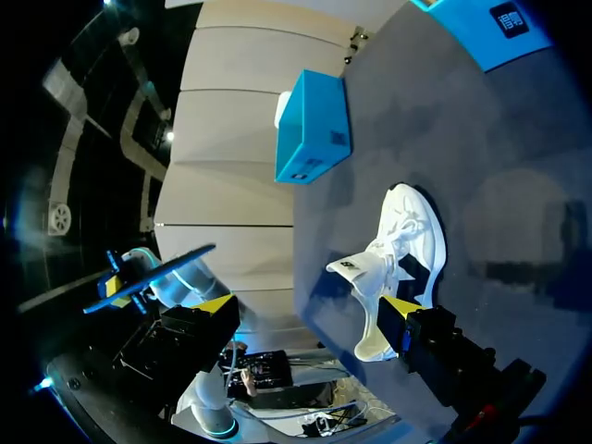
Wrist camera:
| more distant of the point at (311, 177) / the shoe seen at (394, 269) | The point at (311, 177). |
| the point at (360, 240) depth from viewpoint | 18.5 inches. |
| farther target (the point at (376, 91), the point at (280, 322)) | The point at (280, 322). |
